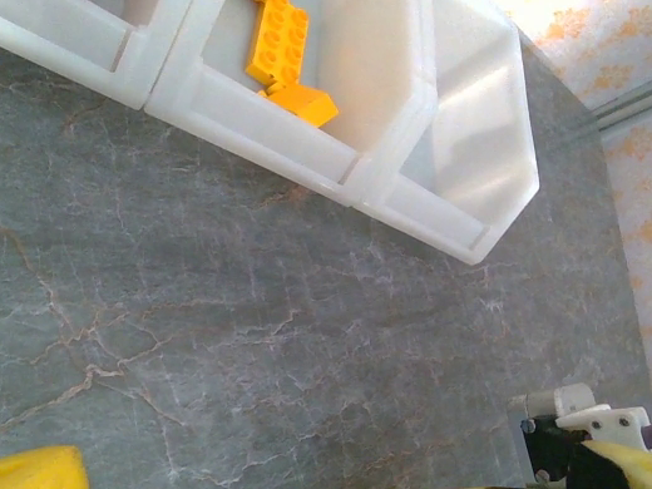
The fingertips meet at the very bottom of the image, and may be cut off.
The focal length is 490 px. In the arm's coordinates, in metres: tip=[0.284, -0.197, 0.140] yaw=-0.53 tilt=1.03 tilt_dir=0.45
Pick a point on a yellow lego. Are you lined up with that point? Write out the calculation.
Yellow lego: at (282, 23)
Where the gripper would land if lowered straight down: (93, 467)
Offset right in the picture ~ 0.067 m
Offset up in the picture ~ 0.248 m
Picture right, in the arm's axes = (cos(yaw), sin(yaw)) = (cos(-0.53), sin(-0.53)) = (0.863, -0.506)
Picture up, in the arm's axes = (-sin(yaw), cos(yaw)) = (0.506, 0.863)
Move = offset right * picture right + offset up * picture up = 0.067 * (0.863, -0.506) + 0.248 * (0.506, 0.863) = (0.183, 0.180) m
Goal = tip + move = (0.284, -0.197) + (0.183, 0.180) = (0.467, -0.017) m
Distance to move = sqrt(0.183**2 + 0.180**2) = 0.257 m
Lined up (within 0.02 m)? 0.257 >= 0.02, so no
